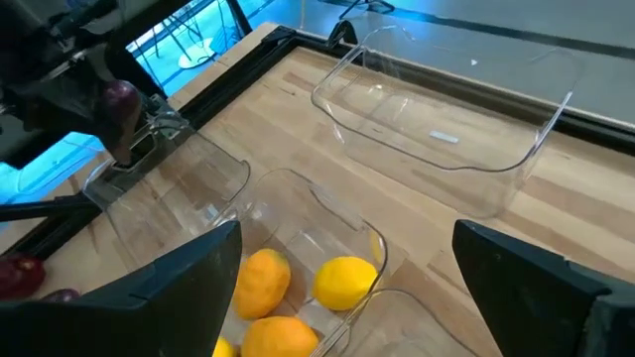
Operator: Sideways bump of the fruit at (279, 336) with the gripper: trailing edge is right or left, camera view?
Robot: Right.
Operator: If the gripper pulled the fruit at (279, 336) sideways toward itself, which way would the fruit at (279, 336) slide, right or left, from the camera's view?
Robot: Right.
